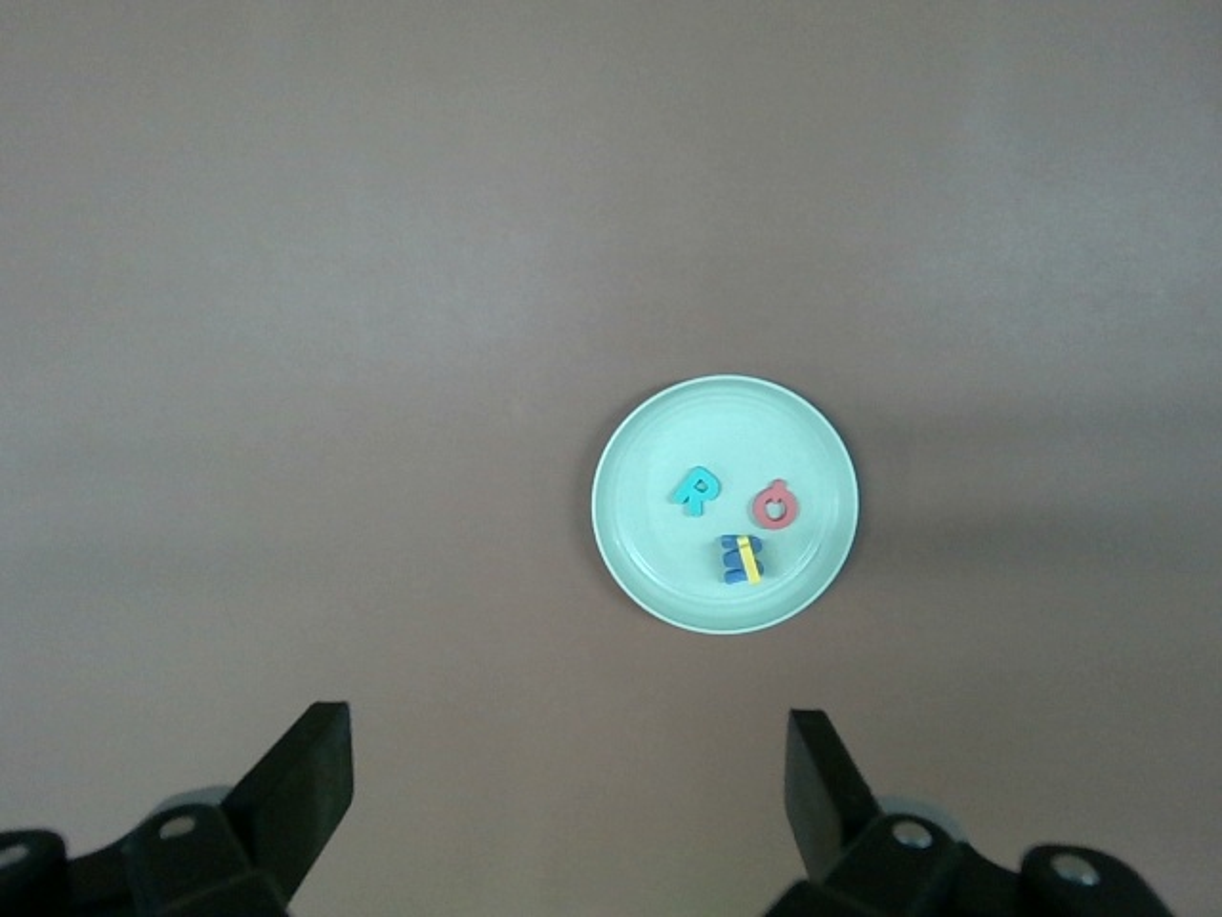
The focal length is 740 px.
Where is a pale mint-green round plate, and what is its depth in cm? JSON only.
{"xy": [745, 428], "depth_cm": 56.7}
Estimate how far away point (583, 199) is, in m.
0.550
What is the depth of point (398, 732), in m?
0.633
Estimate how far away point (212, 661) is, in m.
0.632
